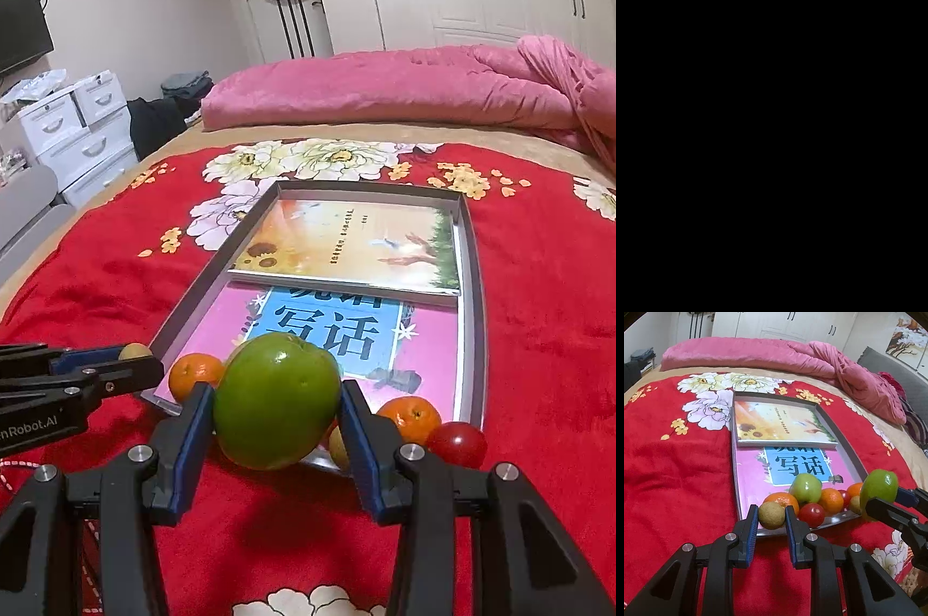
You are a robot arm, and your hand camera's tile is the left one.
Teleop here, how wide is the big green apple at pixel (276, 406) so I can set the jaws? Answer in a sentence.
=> I'd put it at 1.6 inches.
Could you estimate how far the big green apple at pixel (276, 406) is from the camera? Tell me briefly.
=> About 3.8 inches.
